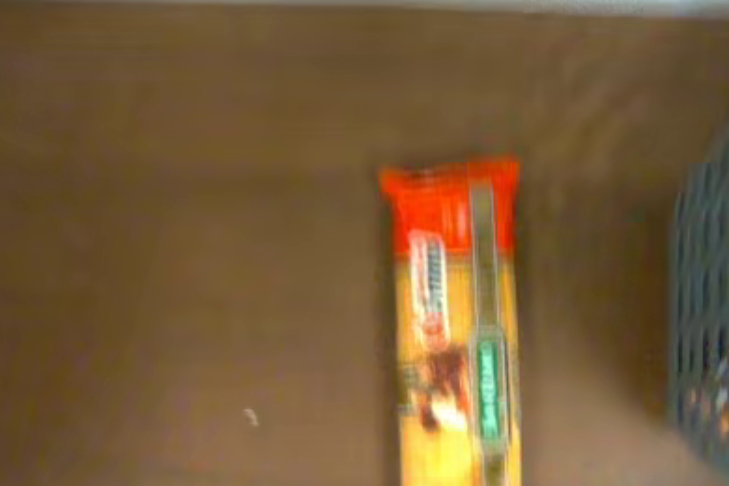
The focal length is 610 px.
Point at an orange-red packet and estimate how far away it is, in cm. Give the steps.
Location: (451, 200)
Opposite edges: (402, 394), (516, 387)
Span in pixels = √((516 − 402)² + (394 − 387)²) = 114 px
Actual span ≈ 7.8 cm
Distance from the camera = focal length × actual span ÷ span in pixels = 610 × 7.8 ÷ 114 = 41.7 cm
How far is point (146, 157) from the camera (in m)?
0.473
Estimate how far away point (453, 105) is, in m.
0.473
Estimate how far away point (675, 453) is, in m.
0.436
